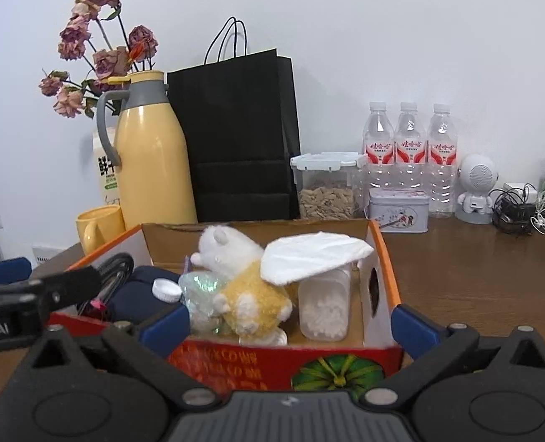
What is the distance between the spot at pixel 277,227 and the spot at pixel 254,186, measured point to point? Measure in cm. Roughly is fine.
~21 cm

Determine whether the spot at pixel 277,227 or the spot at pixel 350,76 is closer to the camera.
The spot at pixel 277,227 is the nearer one.

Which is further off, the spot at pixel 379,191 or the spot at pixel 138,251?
The spot at pixel 379,191 is the more distant one.

